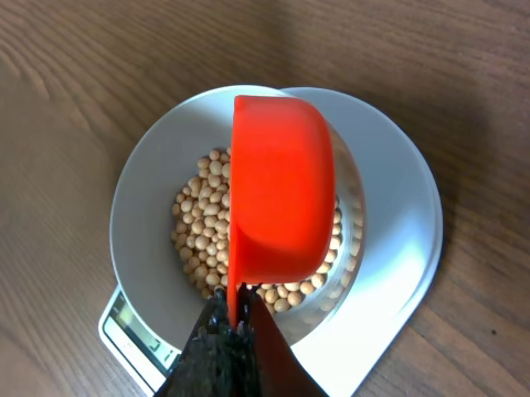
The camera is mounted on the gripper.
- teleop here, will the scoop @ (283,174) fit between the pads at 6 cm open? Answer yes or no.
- yes
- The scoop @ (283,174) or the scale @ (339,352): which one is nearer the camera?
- the scoop
